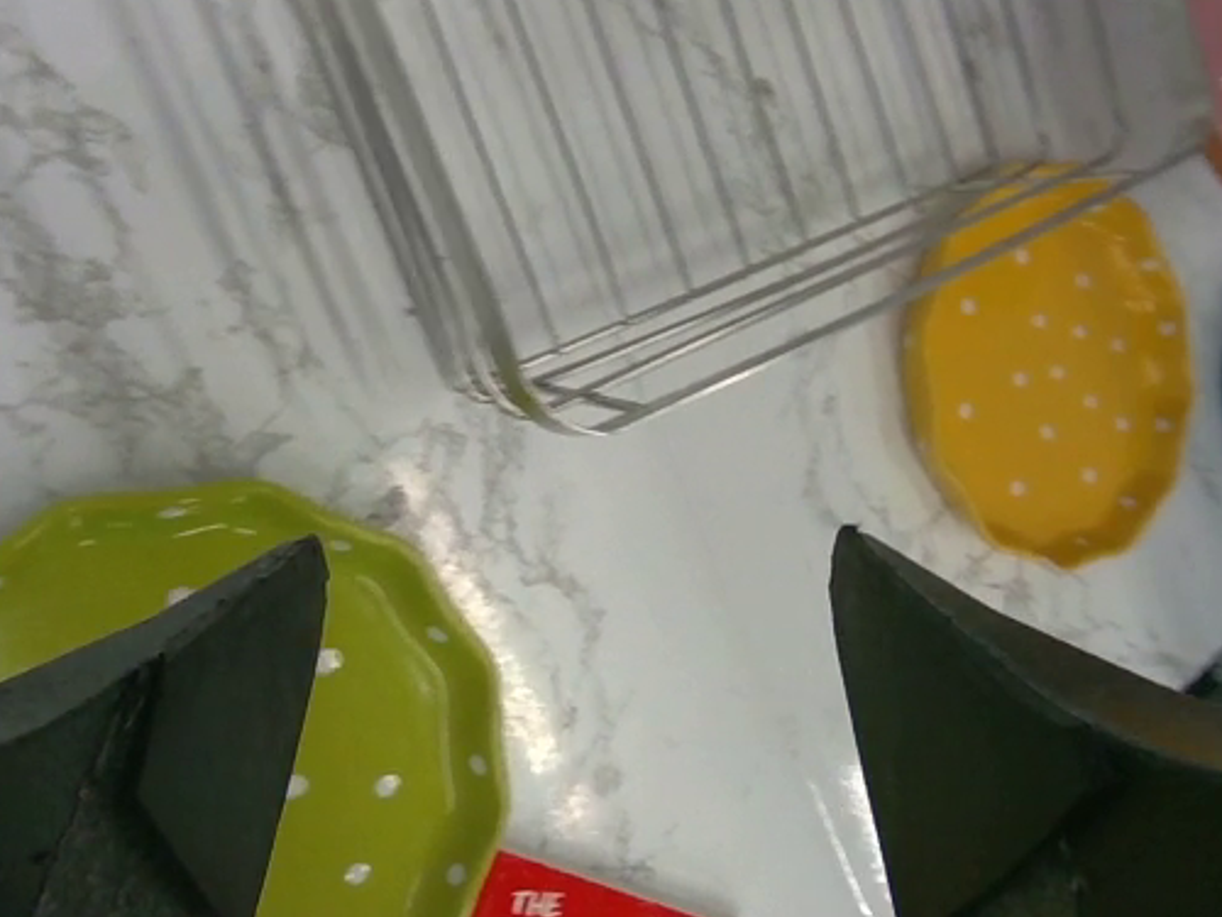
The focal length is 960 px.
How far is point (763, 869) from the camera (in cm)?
39.7
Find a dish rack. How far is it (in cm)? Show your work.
Location: (670, 96)
Edges: (350, 139), (1196, 139)
Size in the image = 1196 - 350 = 846 px
Actual size ≈ 31.2 cm
Distance = focal length · actual size / size in the image = 960 · 31.2 / 846 = 35.4 cm
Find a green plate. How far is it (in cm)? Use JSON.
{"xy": [392, 817], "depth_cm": 31.6}
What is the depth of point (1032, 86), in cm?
47.9
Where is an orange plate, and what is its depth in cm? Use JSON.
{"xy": [1049, 385], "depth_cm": 46.6}
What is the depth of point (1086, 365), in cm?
47.9
